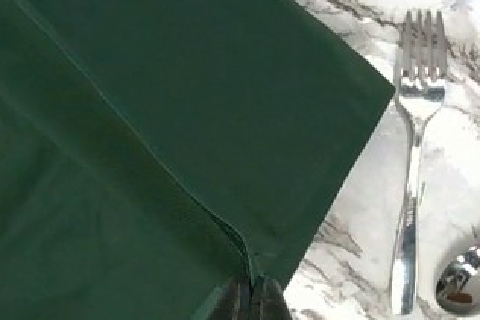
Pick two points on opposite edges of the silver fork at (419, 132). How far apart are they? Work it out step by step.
Physical span ≈ 15.4 cm
Opposite edges: (415, 296), (422, 14)
Span in pixels = sqrt((422 - 415)^2 + (296 - 14)^2) = 282 px
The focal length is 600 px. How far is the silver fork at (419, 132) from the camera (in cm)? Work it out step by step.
Distance from the camera = focal length * physical span / span in pixels = 600 * 15.4 / 282 = 32.8 cm
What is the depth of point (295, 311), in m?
0.35
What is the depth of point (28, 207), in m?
0.32
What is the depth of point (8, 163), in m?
0.31
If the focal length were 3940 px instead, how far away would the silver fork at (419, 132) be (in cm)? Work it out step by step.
Distance from the camera = focal length * physical span / span in pixels = 3940 * 15.4 / 282 = 215.2 cm
